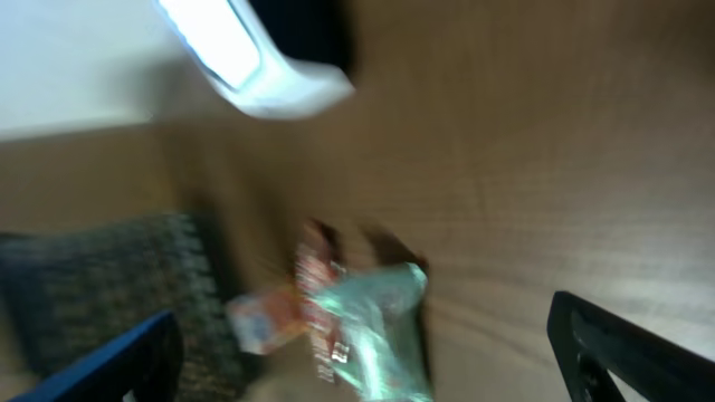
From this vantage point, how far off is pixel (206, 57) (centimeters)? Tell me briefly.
Close to 24.8 cm.

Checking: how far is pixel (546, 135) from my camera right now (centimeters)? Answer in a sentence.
It's 16.0 cm away.

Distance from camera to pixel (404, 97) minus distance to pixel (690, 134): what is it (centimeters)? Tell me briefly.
by 9.4 cm

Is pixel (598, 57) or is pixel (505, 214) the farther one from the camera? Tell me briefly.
Pixel (505, 214).

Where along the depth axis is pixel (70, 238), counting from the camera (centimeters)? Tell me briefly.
Around 49.8 cm.

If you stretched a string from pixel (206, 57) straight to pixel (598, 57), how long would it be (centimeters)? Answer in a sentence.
It's about 22.9 cm.

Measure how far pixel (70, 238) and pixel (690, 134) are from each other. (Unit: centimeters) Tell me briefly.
Roughly 63.6 cm in a straight line.

